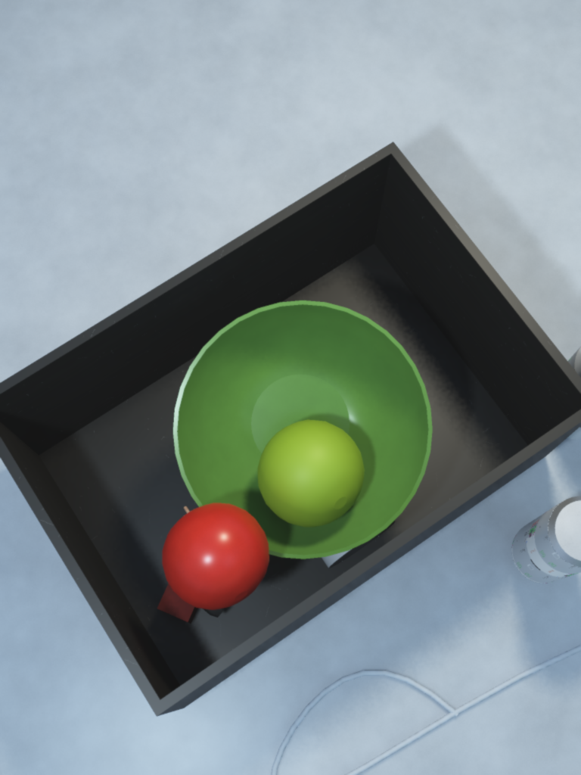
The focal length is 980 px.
**Question:** Could you tell me how far apart the bowl at (291, 385) and the can at (551, 543) really are? Give it in m. Roughly is fine.
**Answer:** Best guess: 0.23 m.

**Question:** Taking depth into account, what's the distance between point (493, 317) and point (433, 433)? Give it in m. Roughly is fine.
**Answer:** Looks like 0.14 m.

**Question:** Which is the far one, the can at (551, 543) or point (523, 277)?
**Answer:** The farther one is point (523, 277).

**Question:** Would you say the bowl at (291, 385) sits under 0.43 m away from the camera? Answer yes or no.
**Answer:** no

